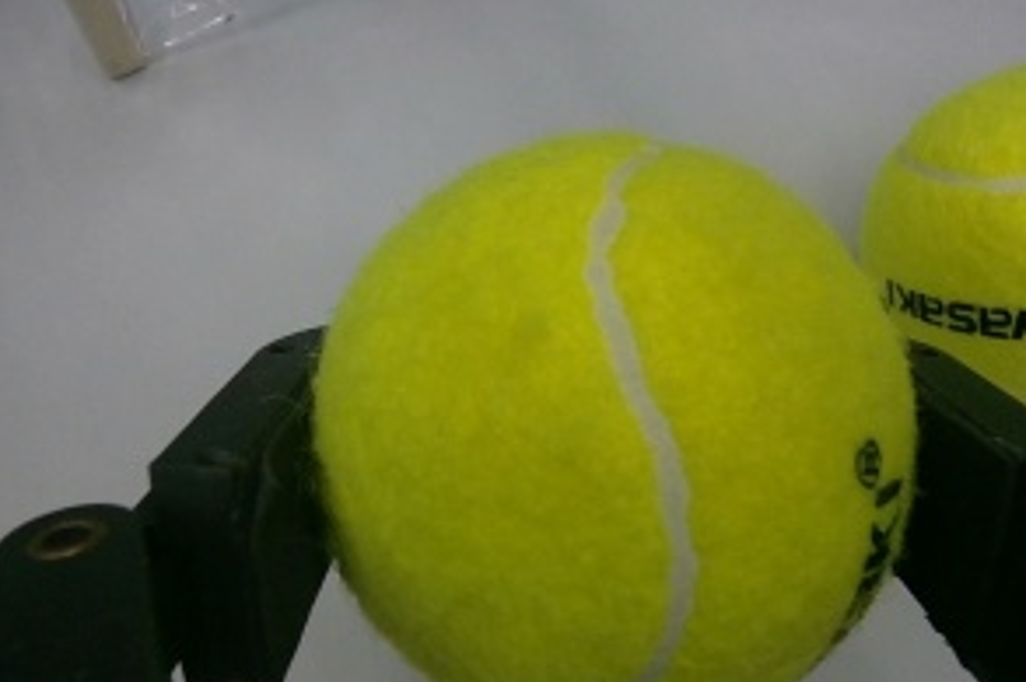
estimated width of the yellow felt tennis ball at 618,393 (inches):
2.2
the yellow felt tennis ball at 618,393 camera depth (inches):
2.4
